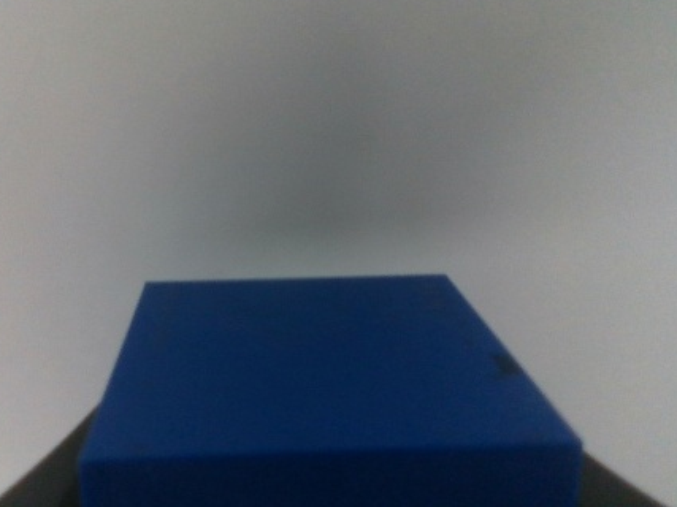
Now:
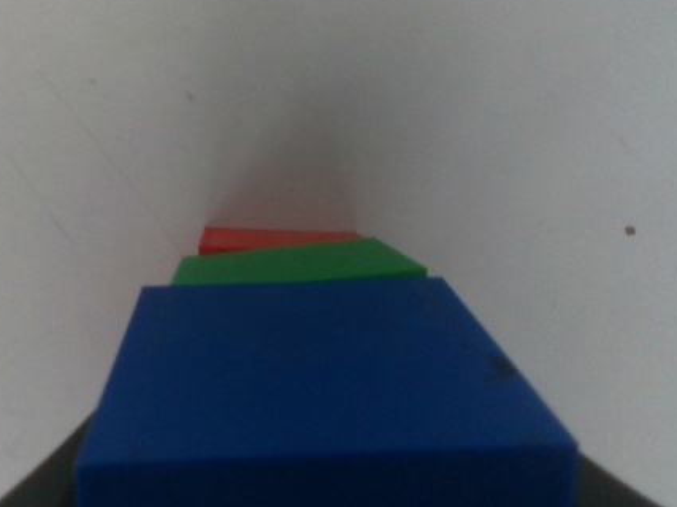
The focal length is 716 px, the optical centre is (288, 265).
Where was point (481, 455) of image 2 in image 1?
on the gripper
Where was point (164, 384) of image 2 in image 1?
on the gripper
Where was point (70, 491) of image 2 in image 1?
on the gripper
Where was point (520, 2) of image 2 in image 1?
out of view
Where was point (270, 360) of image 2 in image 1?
on the gripper
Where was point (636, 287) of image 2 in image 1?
out of view
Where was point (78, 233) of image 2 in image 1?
out of view
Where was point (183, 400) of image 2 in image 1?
on the gripper
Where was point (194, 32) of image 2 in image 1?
out of view
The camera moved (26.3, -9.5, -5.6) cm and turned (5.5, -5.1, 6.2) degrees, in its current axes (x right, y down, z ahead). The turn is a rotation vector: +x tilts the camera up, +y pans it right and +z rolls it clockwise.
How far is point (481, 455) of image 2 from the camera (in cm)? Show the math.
Match in image 1: it moves with the camera, so can't triangulate
Depth by eye ≈ 8.6 cm
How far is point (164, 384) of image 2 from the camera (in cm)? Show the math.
Match in image 1: it moves with the camera, so can't triangulate
Depth by eye ≈ 9.8 cm
